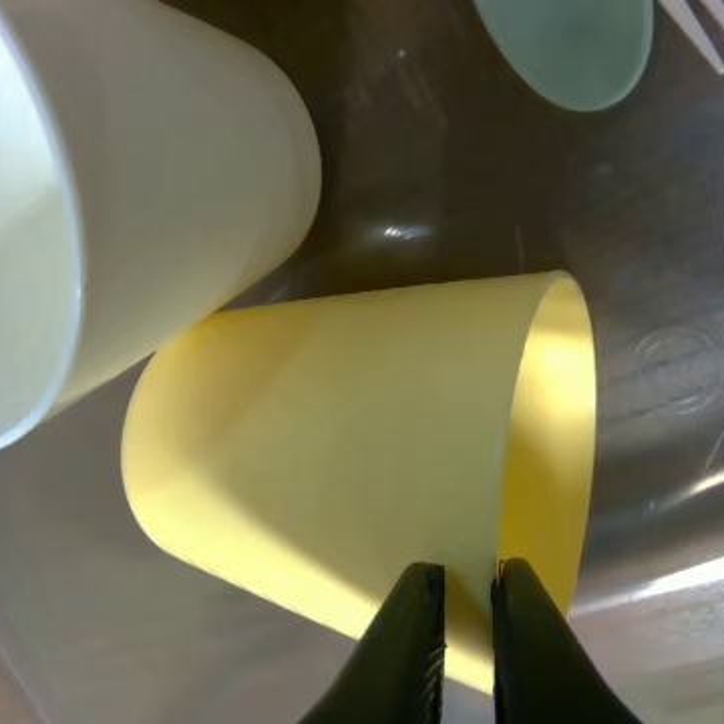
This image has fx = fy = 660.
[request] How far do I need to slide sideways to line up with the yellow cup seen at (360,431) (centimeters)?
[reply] Estimate: 1.3 centimeters left.
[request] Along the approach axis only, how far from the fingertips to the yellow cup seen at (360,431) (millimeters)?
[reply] About 15 millimeters.
